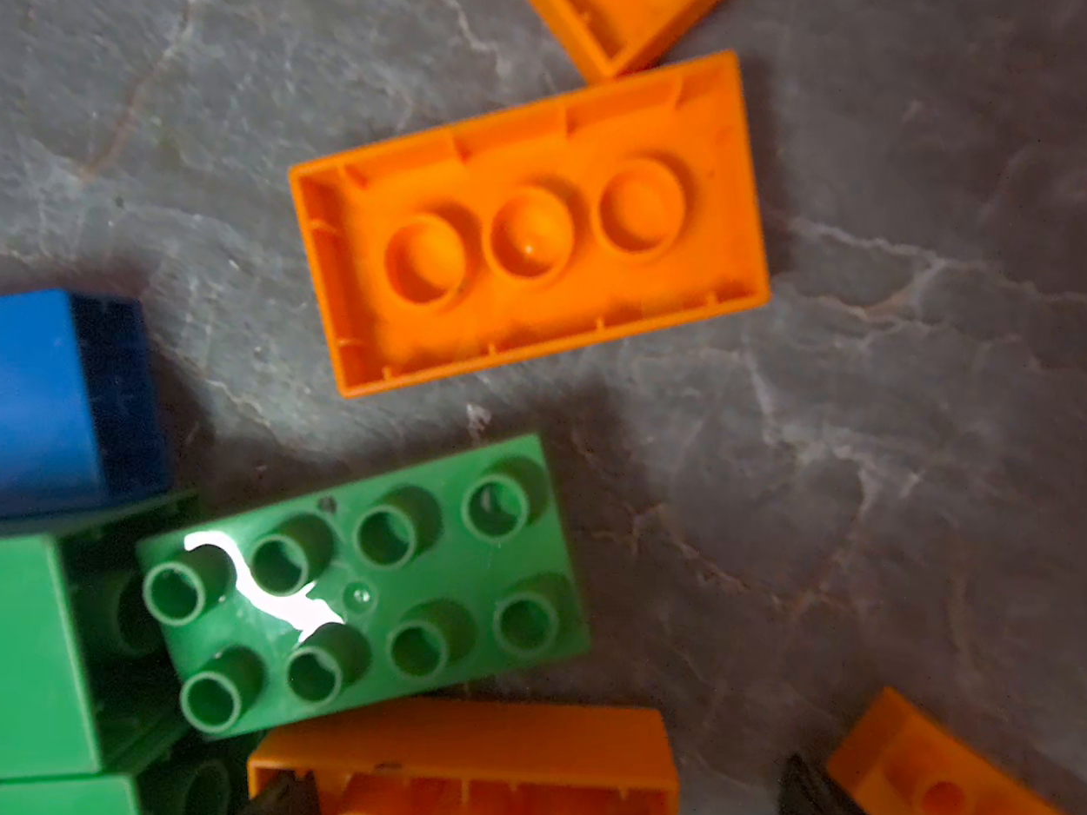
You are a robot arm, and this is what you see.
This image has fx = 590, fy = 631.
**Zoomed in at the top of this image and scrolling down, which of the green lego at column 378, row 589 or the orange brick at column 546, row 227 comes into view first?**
The orange brick

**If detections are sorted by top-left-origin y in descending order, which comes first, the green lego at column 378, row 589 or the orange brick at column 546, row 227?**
The green lego

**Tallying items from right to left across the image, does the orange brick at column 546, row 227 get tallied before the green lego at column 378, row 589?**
Yes

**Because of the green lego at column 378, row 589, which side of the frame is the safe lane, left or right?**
Right

